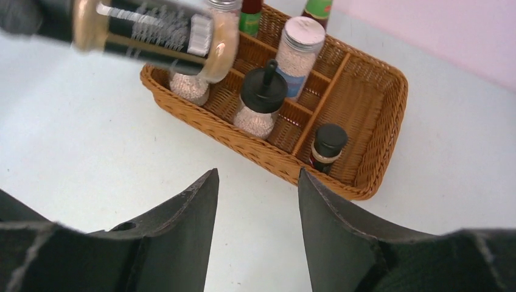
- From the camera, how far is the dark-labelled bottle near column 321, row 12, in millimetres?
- 401 mm.
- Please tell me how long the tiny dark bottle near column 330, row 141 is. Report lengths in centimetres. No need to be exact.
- I'd guess 7 cm.
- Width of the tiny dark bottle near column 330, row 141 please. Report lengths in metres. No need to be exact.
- Probably around 0.04 m.
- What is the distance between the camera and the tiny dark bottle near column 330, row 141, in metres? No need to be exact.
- Roughly 0.33 m.
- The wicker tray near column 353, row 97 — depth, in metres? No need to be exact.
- About 0.51 m from the camera.
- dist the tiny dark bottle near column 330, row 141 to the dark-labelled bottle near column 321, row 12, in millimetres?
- Roughly 213 mm in a straight line.
